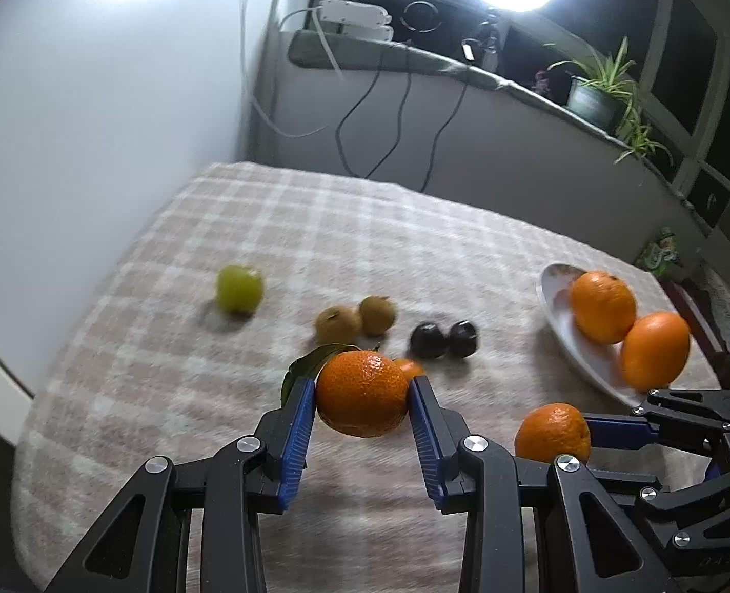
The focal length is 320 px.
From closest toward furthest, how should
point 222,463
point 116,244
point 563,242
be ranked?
point 222,463
point 116,244
point 563,242

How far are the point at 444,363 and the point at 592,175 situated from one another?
2.474ft

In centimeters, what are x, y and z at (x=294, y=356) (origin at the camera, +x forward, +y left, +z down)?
(18.3, 4.2, 3.6)

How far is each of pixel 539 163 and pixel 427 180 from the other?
0.905 ft

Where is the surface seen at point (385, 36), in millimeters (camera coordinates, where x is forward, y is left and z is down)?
(474, -43, -525)

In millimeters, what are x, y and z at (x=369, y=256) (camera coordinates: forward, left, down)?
(273, -4, -35)

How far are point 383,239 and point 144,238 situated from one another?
22.7 cm

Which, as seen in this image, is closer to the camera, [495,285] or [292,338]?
[292,338]

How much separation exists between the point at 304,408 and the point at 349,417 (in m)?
0.02

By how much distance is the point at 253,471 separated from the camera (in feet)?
0.23

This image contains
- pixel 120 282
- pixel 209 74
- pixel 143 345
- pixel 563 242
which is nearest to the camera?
pixel 143 345

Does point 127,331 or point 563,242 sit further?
point 563,242

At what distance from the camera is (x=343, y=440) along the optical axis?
0.499 ft

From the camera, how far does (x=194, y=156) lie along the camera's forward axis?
0.34m

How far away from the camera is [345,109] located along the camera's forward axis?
1.756ft

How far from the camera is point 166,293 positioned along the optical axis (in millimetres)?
194

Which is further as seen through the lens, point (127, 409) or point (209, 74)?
point (209, 74)

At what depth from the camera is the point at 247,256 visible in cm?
24.1

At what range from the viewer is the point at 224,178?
1.068 feet

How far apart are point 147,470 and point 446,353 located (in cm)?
18.7

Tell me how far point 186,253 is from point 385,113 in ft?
1.59

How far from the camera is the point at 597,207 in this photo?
0.67 meters

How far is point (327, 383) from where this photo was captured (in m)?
0.11
